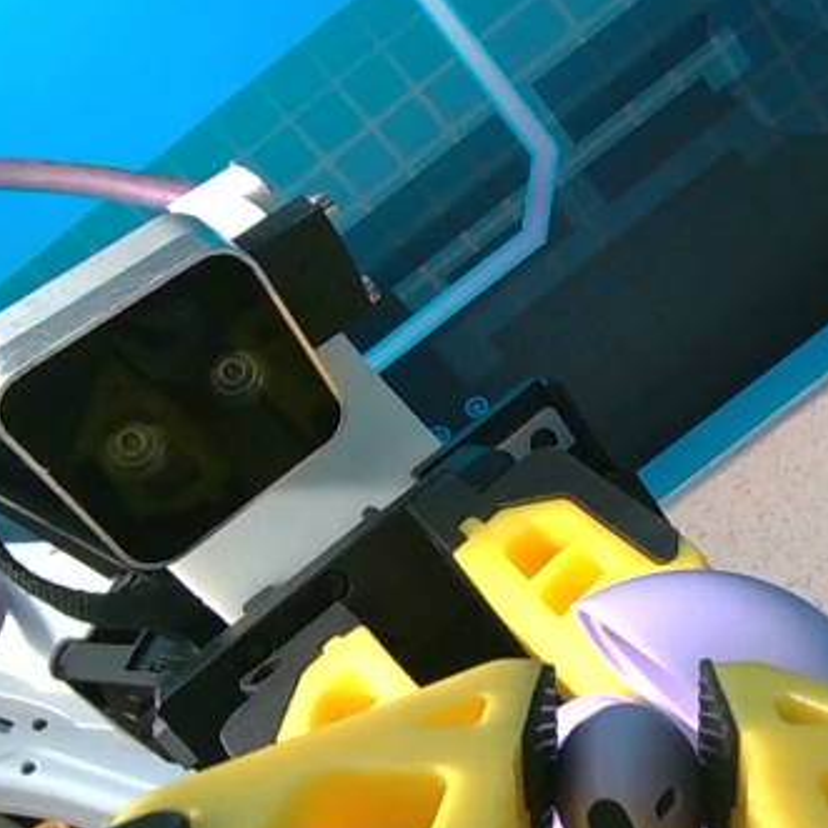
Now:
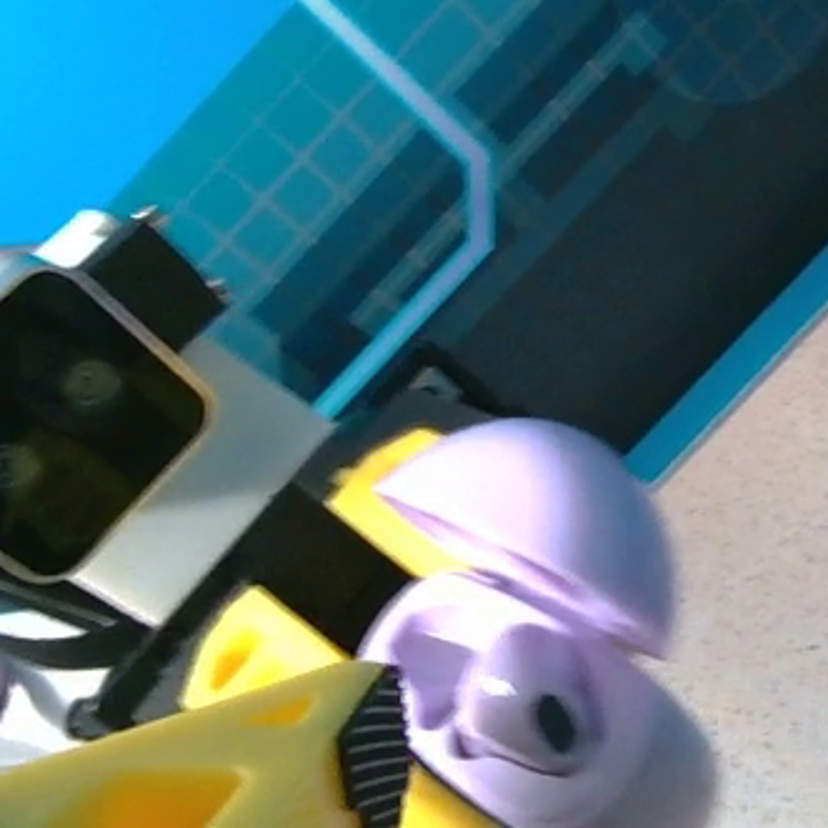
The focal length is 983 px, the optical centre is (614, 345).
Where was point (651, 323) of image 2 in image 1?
[689, 339]
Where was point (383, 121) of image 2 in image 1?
[458, 100]
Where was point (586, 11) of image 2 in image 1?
[676, 20]
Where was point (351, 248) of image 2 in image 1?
[406, 222]
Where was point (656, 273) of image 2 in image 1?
[702, 291]
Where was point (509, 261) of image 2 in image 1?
[559, 257]
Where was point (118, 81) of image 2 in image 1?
[203, 23]
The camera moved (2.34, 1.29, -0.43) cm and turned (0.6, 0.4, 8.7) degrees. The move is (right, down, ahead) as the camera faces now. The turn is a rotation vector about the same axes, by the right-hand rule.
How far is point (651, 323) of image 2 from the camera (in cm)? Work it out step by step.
Same point in image 1: (689, 339)
Lens distortion: small
Without the rotation = (689, 339) rotated by (-0.6, -0.4, -8.7) degrees = (681, 339)
Disparity in x = 681 - 651 = 30 px
Pixels from centre = 681 - 614 = 67 px
Depth = (focal length * move right - pixels from centre * move ahead) / disparity = (983 * 2.34 - 67 * (-0.43)) / 30 = (2300.22 - (-28.81)) / 30 = 2329.03 / 30 = 77.6 cm
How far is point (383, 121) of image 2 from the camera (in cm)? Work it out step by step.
Same point in image 1: (458, 100)
Lens distortion: small
Without the rotation = (458, 100) rotated by (-0.6, -0.4, -8.7) degrees = (417, 137)
Disparity in x = 417 - 383 = 34 px
Pixels from centre = 417 - 614 = -197 px
Depth = (focal length * move right - pixels from centre * move ahead) / disparity = (983 * 2.34 - (-197) * (-0.43)) / 34 = (2300.22 - 84.71) / 34 = 2215.51 / 34 = 65.2 cm
